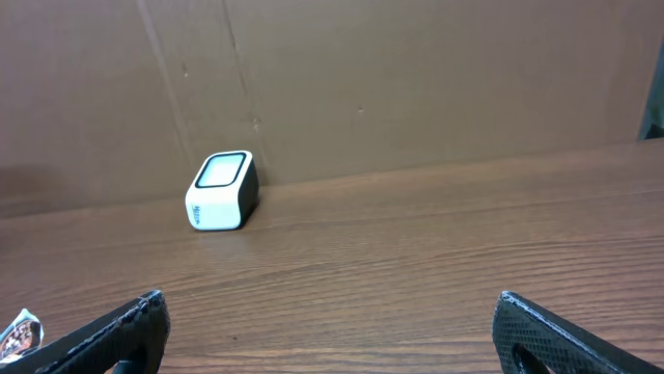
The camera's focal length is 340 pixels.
(1) Depth to the point at (581, 164), please. Use mm. Roughly is fine. Answer in a sentence.
Solution: The camera is 531 mm from the point at (581, 164).
(2) Depth to the point at (506, 136), please. Use mm. Roughly is fine. Answer in a sentence.
Solution: The camera is 594 mm from the point at (506, 136).
(3) Depth to the point at (517, 79), please. Use mm. Roughly is fine. Answer in a sentence.
Solution: The camera is 553 mm from the point at (517, 79).
